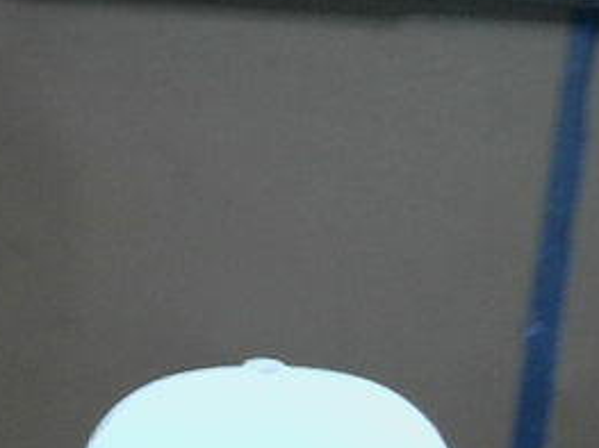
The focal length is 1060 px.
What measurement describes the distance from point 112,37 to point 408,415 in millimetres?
158

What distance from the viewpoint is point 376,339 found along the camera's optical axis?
0.289m

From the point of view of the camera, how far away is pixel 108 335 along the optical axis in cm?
27.5

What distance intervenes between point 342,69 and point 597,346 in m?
0.103

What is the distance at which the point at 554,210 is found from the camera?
29.6 cm

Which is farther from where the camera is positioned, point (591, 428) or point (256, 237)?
point (591, 428)

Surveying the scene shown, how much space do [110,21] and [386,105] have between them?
0.076 m

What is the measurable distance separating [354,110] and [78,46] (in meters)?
0.075

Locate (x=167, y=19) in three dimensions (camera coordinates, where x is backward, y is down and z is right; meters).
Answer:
(-0.272, -0.054, -0.034)

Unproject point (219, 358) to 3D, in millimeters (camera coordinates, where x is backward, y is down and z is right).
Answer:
(-281, 35, -21)

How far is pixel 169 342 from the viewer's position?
278mm

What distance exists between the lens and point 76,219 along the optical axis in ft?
0.890

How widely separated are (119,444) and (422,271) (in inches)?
6.40

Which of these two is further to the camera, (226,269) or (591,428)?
(591,428)

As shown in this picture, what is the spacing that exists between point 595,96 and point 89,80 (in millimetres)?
137

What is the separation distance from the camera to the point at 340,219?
285 mm

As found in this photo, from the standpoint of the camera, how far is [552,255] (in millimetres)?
297

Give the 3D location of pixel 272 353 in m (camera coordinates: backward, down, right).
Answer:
(-0.284, 0.034, -0.007)

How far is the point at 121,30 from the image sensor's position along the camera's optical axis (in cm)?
27.0

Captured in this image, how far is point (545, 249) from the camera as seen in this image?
29.6cm
